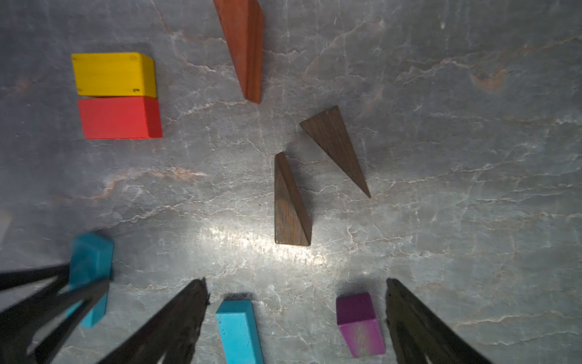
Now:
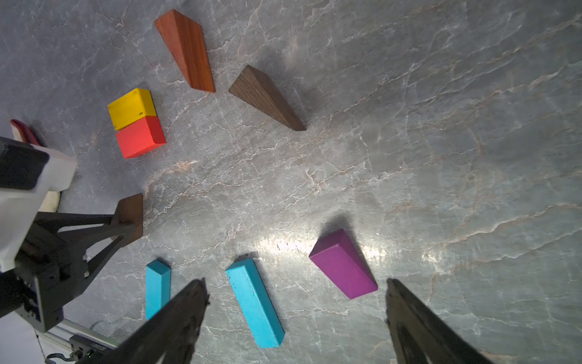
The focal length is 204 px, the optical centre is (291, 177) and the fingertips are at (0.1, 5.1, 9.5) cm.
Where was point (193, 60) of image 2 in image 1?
[252, 61]
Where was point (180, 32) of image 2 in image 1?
[249, 20]
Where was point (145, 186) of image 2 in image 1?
[107, 180]
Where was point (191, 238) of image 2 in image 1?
[167, 261]
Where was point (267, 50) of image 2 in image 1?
[344, 85]
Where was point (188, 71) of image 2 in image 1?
[246, 75]
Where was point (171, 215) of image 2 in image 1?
[143, 227]
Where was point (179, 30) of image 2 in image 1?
[249, 18]
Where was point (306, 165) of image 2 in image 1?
[350, 222]
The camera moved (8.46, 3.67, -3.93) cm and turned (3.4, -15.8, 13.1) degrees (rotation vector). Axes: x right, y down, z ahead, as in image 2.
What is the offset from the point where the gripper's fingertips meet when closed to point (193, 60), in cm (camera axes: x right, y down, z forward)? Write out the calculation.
Same point in image 1: (252, 61)
Lens distortion: small
Corrected for the turn = (252, 61) rotated by (-3.4, 15.8, -13.1) degrees = (286, 84)
Parallax in x = 286 - 193 = 93 px
Pixels from centre = 286 - 291 = -5 px
Depth = (focal length * move right - pixels from centre * move ahead) / parallax = (204 * 8.46 - (-5) * (-3.93)) / 93 = (1725.84 - 19.65) / 93 = 1706.19 / 93 = 18.3 cm
Right of the camera: about -8.9 cm
Down from the camera: about -9.8 cm
From the fingertips = (right, down, depth) - fingertips = (-8.9, -9.8, 18.3) - (0.1, 5.1, 9.5) = (-9.0, -14.9, 8.8) cm
Between the fingers? no
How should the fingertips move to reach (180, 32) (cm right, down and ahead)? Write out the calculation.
Same point in image 1: (249, 20)
Lens distortion: small
Corrected for the turn = (249, 20) rotated by (-3.4, 15.8, -13.1) degrees = (276, 50)
Parallax in x = 276 - 180 = 96 px
Pixels from centre = 276 - 291 = -15 px
Depth = (focal length * move right - pixels from centre * move ahead) / parallax = (204 * 8.46 - (-15) * (-3.93)) / 96 = (1725.84 - 58.95) / 96 = 1666.89 / 96 = 17.4 cm
Right of the camera: about -9.5 cm
Down from the camera: about -11.6 cm
From the fingertips = (right, down, depth) - fingertips = (-9.5, -11.6, 17.4) - (0.1, 5.1, 9.5) = (-9.6, -16.7, 7.9) cm
Between the fingers? no
